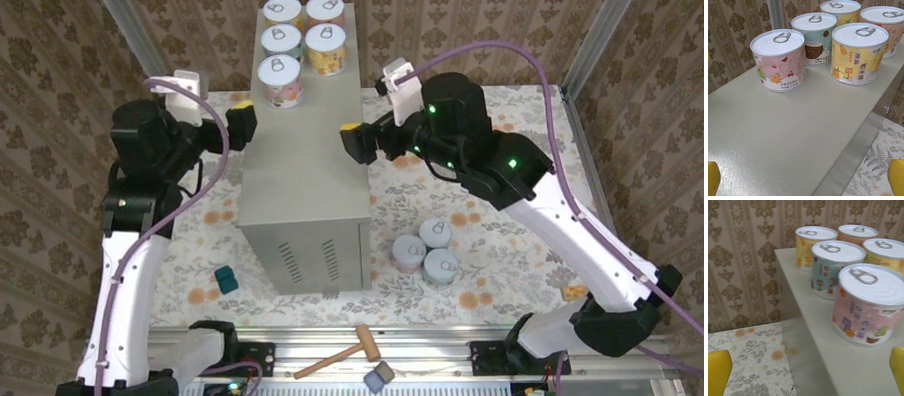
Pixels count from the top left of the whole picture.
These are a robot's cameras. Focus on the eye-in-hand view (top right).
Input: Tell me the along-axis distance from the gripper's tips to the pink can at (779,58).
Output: 5.8 inches
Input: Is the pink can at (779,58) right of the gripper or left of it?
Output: left
